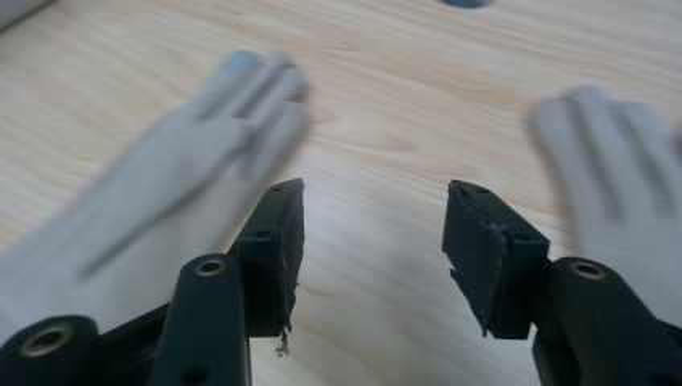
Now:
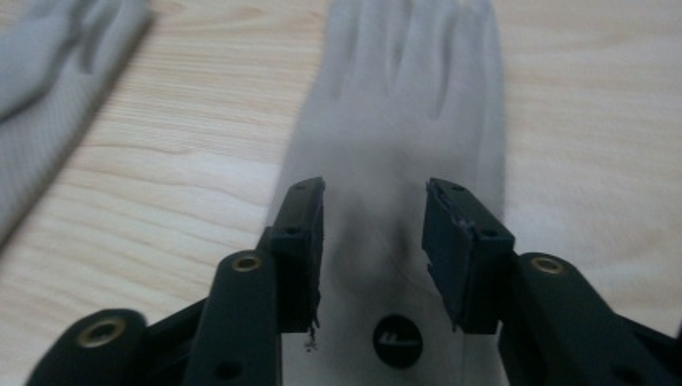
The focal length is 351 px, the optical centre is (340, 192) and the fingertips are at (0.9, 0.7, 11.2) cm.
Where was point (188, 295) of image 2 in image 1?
out of view
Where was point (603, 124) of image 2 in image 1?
out of view
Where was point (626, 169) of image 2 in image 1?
out of view
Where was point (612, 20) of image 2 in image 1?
out of view
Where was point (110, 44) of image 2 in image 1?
[270, 151]
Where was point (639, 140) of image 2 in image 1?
out of view
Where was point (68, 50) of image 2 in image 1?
[236, 155]
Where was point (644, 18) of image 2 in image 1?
out of view
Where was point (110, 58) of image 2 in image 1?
[267, 166]
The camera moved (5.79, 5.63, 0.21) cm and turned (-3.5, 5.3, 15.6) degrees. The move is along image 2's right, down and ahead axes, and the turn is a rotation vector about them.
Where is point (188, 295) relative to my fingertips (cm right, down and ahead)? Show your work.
Same point in image 1: out of view, so can't triangulate
Depth ≈ 12.6 cm
Right of the camera = (x - centre x) * depth / focal length = (188 - 340) * 12.6 / 351 = -5.5 cm
Down from the camera = (y - centre y) * depth / focal length = (295 - 192) * 12.6 / 351 = 3.7 cm
Offset = (right, down, depth) - fingertips = (-5.5, 3.7, 12.6) - (0.9, 0.7, 11.2) = (-6.4, 3.0, 1.4) cm
Would closing now pinch that exact spot? no
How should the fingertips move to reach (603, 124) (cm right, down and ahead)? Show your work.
Same point in image 1: out of view, so can't triangulate
Depth ≈ 14.2 cm
Right of the camera ≈ 10.8 cm
Down from the camera ≈ -2.8 cm
Offset = (right, down, depth) - fingertips = (10.8, -2.8, 14.2) - (0.9, 0.7, 11.2) = (9.9, -3.5, 3.0) cm
Would closing now pinch that exact spot? no
